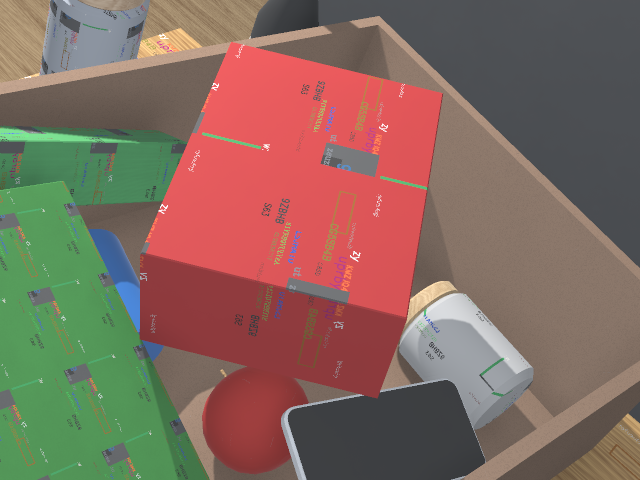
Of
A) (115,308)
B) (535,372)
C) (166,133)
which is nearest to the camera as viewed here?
(115,308)

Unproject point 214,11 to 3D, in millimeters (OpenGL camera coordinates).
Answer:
(-305, 660, -2693)

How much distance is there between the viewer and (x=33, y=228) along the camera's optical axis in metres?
0.593

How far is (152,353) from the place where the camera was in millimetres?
686

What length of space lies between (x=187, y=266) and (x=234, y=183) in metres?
0.072

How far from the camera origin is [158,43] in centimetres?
101.3

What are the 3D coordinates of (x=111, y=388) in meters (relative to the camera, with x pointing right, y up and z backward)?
(-0.128, -0.091, -0.573)

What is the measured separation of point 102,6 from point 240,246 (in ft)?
1.115

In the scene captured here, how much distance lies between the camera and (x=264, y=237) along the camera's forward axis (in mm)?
560

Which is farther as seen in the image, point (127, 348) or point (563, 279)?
point (563, 279)

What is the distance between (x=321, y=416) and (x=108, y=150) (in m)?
0.243

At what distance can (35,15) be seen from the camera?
241.2 centimetres

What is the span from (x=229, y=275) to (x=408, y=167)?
153 mm

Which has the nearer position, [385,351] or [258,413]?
[385,351]

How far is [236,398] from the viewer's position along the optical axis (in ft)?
2.109

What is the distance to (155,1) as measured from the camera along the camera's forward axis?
263.0 centimetres

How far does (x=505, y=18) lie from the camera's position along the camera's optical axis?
42.09 inches
